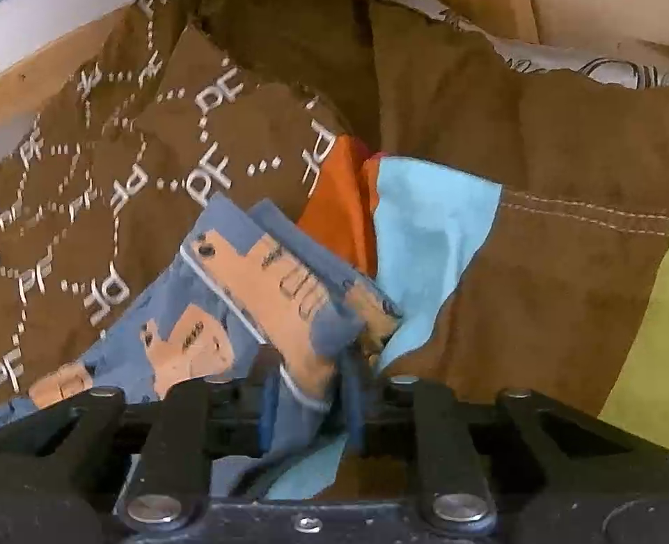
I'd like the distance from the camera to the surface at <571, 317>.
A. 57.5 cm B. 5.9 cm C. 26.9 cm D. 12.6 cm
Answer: D. 12.6 cm
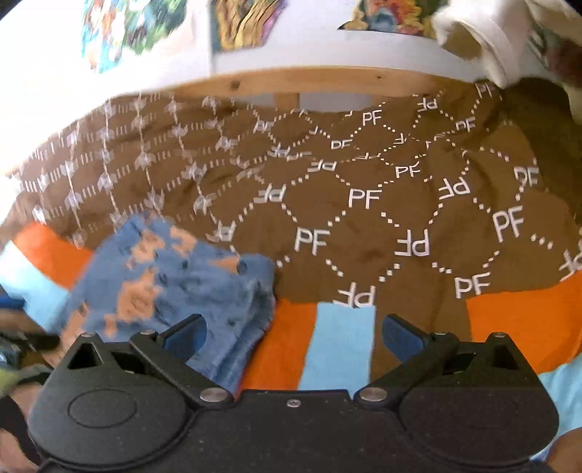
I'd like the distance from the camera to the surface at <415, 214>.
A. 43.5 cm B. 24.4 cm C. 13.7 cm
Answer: B. 24.4 cm
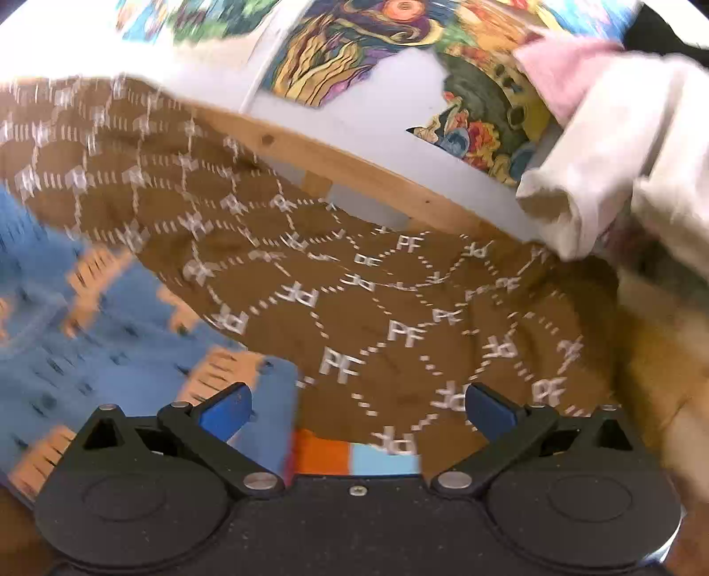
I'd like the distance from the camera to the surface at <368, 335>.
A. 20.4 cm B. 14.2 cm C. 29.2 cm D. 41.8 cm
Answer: C. 29.2 cm
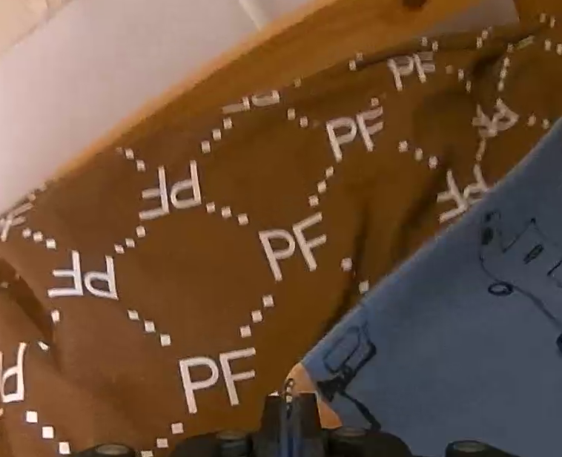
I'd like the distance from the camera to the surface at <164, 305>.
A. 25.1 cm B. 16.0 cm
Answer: A. 25.1 cm
